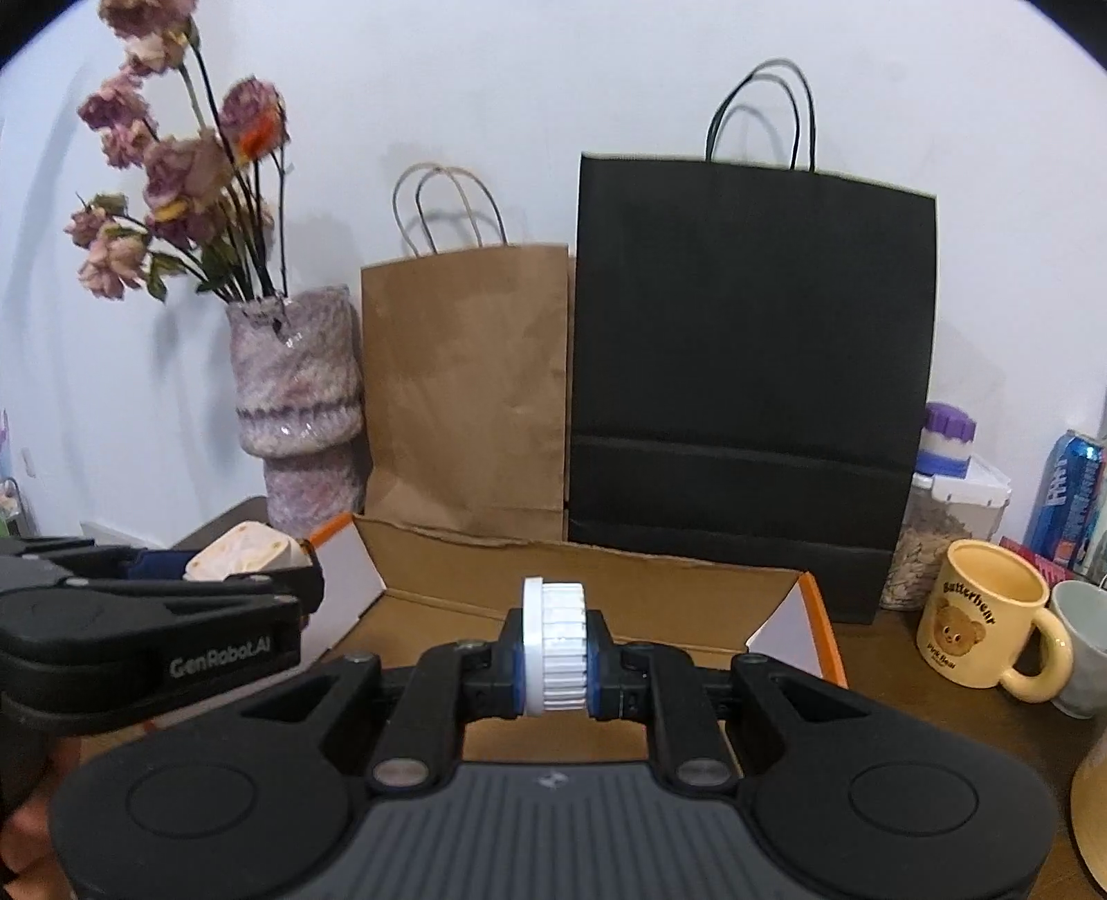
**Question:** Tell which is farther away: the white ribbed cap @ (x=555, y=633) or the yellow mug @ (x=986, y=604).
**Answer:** the yellow mug

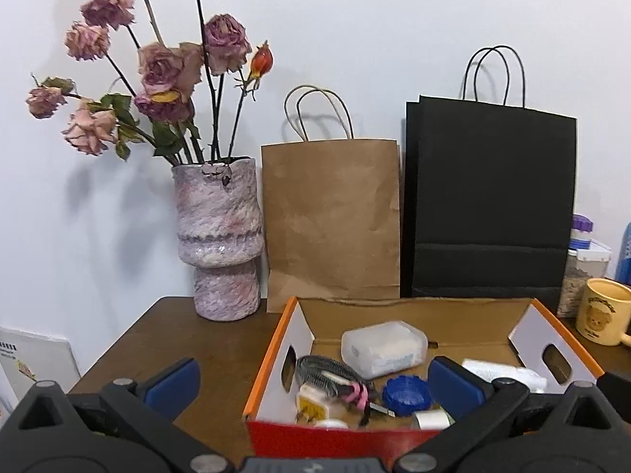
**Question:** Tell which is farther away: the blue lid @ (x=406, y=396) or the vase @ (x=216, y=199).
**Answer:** the vase

